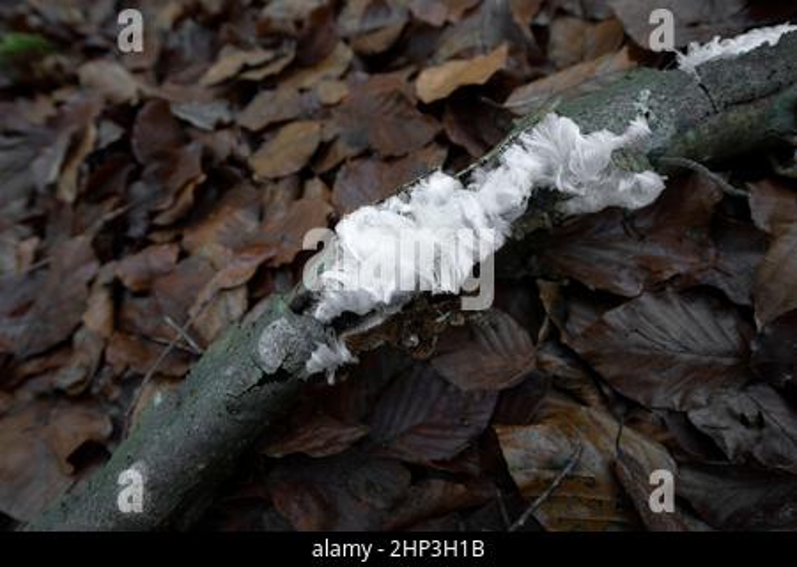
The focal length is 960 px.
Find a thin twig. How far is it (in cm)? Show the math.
Location: (704, 172)
Endpoints: (659, 158), (748, 195)
Size in pixels = √((748 − 659)² + (195 − 158)²) = 96 px
Actual size ≈ 3.9 cm
Distance from the camera = focal length × actual size ÷ size in pixels = 960 × 3.9 ÷ 96 = 39.0 cm
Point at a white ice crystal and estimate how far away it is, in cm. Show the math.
Location: (472, 217)
Endpoints: (319, 291), (649, 132)
Size in pixels = √((649 − 319)² + (291 − 132)²) = 366 px
Actual size ≈ 13.9 cm
Distance from the camera = focal length × actual size ÷ size in pixels = 960 × 13.9 ÷ 366 = 36.5 cm
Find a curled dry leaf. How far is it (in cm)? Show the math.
Location: (668, 349)
Endpoints: (571, 344), (746, 349)
Size in pixels = √((746 − 571)² + (349 − 344)²) = 175 px
Actual size ≈ 7.2 cm
Distance from the camera = focal length × actual size ÷ size in pixels = 960 × 7.2 ÷ 175 = 39.5 cm
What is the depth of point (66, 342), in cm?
48.4
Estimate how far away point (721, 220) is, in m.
0.409
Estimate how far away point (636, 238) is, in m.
0.412
